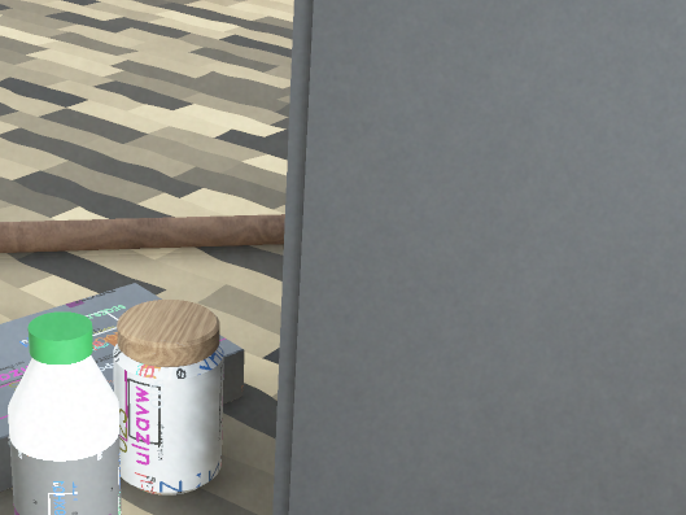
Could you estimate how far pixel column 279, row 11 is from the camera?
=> Approximately 179.2 centimeters.
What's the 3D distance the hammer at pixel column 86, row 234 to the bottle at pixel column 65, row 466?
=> Approximately 43.0 centimeters.
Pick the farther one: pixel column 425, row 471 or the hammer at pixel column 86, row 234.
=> Probably the hammer at pixel column 86, row 234.
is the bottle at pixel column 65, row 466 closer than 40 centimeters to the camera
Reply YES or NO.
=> NO
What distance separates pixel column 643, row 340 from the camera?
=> 52.8 centimeters.
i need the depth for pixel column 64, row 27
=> Depth: 165.0 centimeters.
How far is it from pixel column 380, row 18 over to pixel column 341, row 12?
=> Estimated: 1.5 centimeters.
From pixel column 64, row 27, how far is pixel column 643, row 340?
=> I get 126.5 centimeters.
